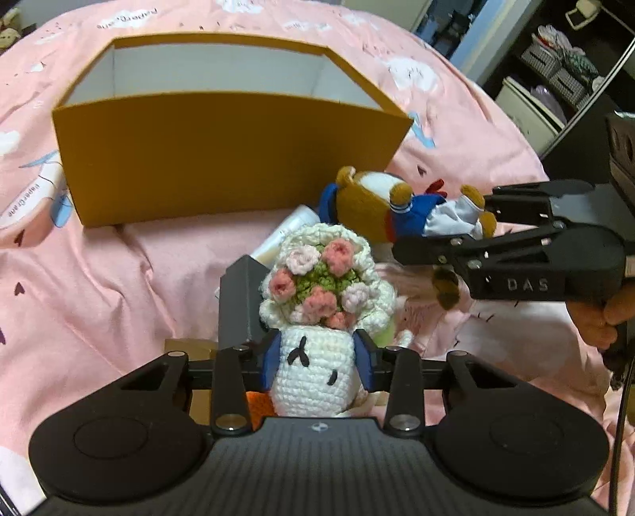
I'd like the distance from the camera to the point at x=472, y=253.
Approximately 14.0 cm

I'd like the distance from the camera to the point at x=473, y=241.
Approximately 14.4 cm

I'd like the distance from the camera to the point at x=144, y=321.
Approximately 19.3 cm

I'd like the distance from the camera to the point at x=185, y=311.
Approximately 21.4 cm

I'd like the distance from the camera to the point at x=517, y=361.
Approximately 20.7 cm

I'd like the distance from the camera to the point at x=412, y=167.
Approximately 36.9 cm

